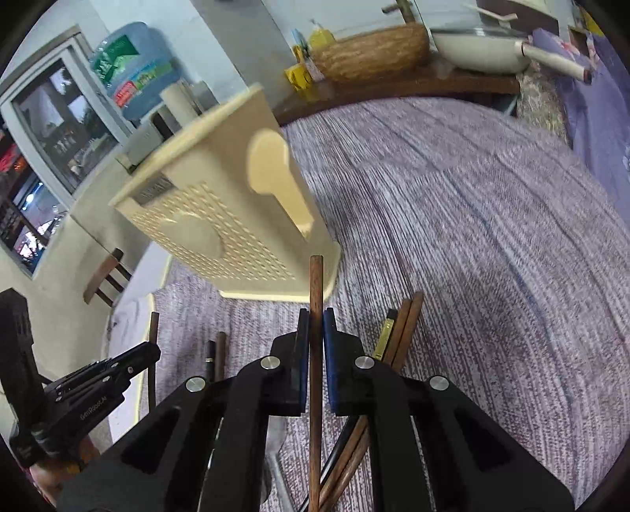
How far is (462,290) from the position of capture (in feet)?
0.490

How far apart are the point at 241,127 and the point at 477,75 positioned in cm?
61.9

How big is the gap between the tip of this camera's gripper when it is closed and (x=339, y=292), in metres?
0.065

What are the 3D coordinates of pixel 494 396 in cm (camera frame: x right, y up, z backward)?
(10.9, -8.6, -9.8)

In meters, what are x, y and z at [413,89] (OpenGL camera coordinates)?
(0.236, 0.401, -0.453)

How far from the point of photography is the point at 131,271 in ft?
2.567

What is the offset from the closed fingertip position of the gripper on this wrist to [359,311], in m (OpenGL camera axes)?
(0.032, -0.006, -0.047)

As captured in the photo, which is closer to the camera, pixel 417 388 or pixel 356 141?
pixel 417 388

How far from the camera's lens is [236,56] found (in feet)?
1.935

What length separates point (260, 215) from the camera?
4.96 inches

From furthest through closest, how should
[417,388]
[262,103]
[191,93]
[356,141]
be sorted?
[191,93], [356,141], [262,103], [417,388]

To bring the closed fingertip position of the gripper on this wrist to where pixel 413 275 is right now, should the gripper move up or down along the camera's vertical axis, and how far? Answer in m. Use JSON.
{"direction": "up", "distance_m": 0.020}

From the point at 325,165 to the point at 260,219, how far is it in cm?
22.6

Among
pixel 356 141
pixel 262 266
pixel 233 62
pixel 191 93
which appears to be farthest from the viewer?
pixel 233 62

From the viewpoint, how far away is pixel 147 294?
33.2cm

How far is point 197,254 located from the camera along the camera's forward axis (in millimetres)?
180

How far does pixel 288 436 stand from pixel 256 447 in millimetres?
126

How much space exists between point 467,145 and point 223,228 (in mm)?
287

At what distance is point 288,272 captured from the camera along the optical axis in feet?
0.560

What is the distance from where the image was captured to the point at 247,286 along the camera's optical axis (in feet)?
0.690

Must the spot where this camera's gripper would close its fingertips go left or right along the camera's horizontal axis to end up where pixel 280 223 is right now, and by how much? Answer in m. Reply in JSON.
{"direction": "left", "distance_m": 0.021}

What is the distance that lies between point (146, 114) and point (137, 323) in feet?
2.476

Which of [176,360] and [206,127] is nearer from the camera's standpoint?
[206,127]

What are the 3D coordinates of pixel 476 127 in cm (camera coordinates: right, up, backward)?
(22.4, 17.7, -24.9)

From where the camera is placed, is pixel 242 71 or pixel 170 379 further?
pixel 242 71

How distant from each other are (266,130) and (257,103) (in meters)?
0.017

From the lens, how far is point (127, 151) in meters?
0.670
